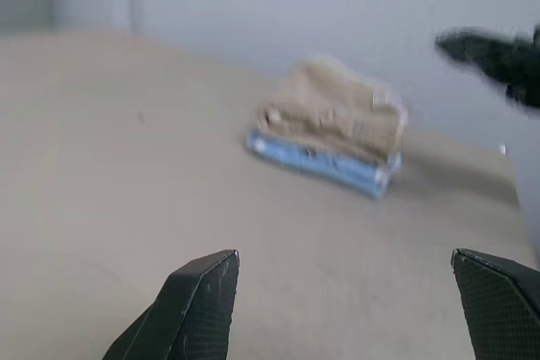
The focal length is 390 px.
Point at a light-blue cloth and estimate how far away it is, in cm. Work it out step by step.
Pixel: (319, 163)
Edges: (253, 152), (391, 176)
Span in the image = sqrt((391 - 253)^2 + (176 - 152)^2) = 140 px
True span: about 15.3 cm
Distance = focal length * true span / span in the image = 390 * 15.3 / 140 = 42.6 cm
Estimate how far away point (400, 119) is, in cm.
40.8
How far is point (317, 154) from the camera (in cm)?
39.9
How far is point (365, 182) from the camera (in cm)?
39.0
